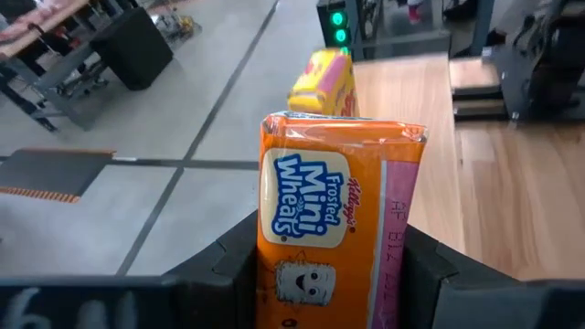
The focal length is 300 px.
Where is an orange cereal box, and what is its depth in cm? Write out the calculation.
Location: (340, 161)
Edge pixels: (258, 219), (406, 225)
Apparent size = sqrt((406 - 258)^2 + (225 - 219)^2) = 148 px
Real size: about 3.6 cm
Depth = focal length * real size / apparent size = 300 * 3.6 / 148 = 7.3 cm
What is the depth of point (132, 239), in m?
1.719
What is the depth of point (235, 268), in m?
0.061
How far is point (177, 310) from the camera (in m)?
0.036
